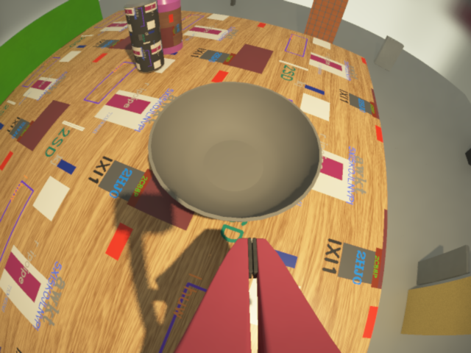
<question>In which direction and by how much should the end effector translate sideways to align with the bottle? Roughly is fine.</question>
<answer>Left 13 centimetres</answer>
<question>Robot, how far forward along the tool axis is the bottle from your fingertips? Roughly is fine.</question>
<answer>34 centimetres</answer>
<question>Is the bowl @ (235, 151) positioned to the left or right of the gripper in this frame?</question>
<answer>Left</answer>
